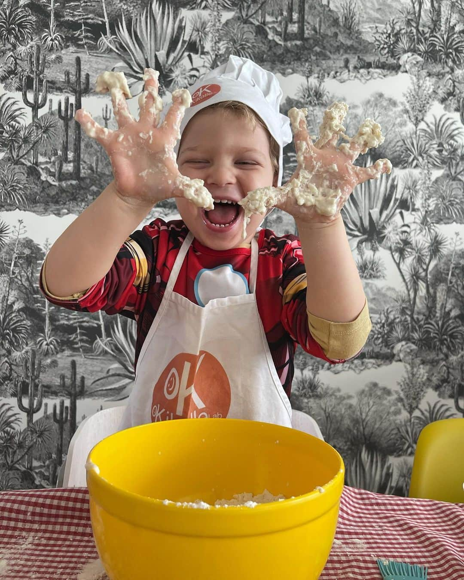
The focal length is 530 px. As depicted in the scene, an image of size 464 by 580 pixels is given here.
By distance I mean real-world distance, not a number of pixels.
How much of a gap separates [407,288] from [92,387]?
40.2 inches

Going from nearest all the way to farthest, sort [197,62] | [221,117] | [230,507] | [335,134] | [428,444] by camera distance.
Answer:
[230,507] < [335,134] < [221,117] < [428,444] < [197,62]

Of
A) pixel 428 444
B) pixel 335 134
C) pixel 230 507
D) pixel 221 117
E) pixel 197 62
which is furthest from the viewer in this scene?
pixel 197 62

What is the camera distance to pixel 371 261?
1644 mm

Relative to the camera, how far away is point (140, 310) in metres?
0.93

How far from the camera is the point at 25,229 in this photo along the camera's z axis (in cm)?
157

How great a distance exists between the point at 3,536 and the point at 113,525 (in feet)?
0.79

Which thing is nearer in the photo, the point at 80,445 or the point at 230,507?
the point at 230,507

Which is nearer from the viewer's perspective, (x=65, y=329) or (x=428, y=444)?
(x=428, y=444)

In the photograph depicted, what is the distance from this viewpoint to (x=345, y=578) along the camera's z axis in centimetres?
52

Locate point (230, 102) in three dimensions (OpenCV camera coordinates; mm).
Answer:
(-2, -301, 854)

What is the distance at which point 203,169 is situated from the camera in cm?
83

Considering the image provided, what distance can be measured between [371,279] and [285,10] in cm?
84

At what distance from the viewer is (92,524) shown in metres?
0.44

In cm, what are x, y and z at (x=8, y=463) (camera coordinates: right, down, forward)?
(-69, 53, 164)

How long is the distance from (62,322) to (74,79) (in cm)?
71

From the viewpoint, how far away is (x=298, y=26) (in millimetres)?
1554

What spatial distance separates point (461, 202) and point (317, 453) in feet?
4.48

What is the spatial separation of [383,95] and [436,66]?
187 mm

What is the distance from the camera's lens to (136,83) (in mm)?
1566

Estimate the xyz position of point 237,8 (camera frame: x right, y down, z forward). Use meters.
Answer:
(0.02, -0.82, 1.54)

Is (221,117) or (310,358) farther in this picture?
(310,358)

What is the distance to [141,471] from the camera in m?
0.56
